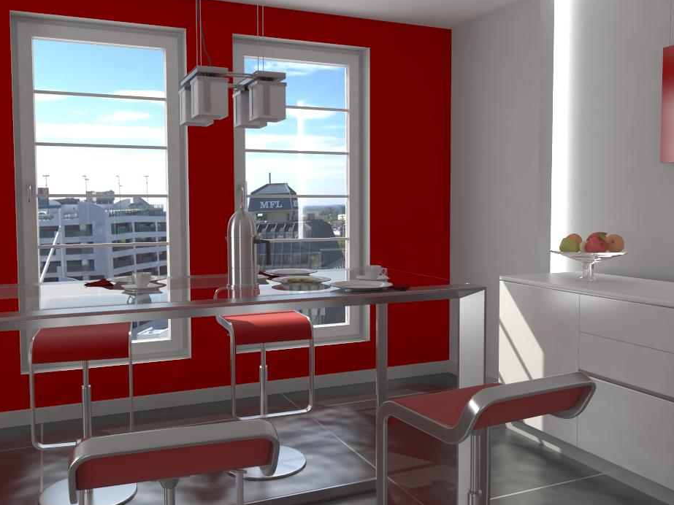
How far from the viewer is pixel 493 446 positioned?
3479mm

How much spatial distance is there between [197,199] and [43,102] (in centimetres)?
107

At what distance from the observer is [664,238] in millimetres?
3511

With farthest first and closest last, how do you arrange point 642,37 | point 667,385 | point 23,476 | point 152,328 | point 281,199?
point 281,199, point 152,328, point 642,37, point 23,476, point 667,385

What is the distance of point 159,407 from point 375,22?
3.01 meters

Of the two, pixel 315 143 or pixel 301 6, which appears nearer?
pixel 301 6

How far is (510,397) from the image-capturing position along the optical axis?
4.97 ft

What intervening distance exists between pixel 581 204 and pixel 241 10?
249 centimetres

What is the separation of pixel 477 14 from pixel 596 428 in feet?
9.35

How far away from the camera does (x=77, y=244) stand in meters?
3.97

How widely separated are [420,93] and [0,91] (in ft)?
9.15

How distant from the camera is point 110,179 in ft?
13.2

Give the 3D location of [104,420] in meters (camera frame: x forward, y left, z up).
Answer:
(3.87, 1.39, -1.01)

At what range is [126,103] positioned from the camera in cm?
404

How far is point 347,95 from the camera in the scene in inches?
184

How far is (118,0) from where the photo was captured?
152 inches

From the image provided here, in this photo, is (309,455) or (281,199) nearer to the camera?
(309,455)

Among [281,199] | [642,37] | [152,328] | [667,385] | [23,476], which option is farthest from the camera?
[281,199]

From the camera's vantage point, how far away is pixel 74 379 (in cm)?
390

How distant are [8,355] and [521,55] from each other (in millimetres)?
3643

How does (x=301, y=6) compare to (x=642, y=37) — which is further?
(x=301, y=6)

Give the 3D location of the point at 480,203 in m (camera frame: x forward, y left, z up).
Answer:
(4.60, -1.02, 0.35)

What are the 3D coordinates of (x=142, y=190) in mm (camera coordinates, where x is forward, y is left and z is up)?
(4113, 1247, 400)
